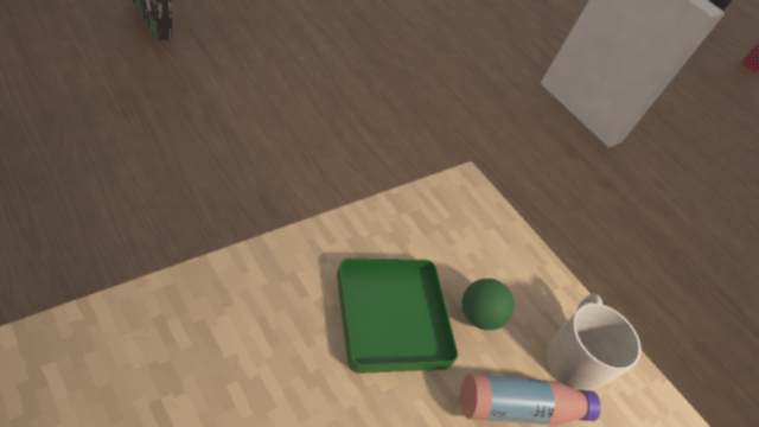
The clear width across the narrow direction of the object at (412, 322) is 11.0 centimeters.
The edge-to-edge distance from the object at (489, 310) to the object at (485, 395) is 5.3 centimeters.
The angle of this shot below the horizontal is 48 deg.
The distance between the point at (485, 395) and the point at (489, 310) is 9.2 centimeters.
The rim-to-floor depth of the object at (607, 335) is 6.5 centimeters.
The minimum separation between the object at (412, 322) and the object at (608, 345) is 10.9 centimeters.
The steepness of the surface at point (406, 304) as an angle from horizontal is 0 deg.
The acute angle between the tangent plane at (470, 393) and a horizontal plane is 90 deg.
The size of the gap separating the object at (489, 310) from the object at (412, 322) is 1.7 centimeters.
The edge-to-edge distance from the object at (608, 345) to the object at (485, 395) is 0.5 centimeters.
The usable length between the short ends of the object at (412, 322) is 12.2 centimeters.
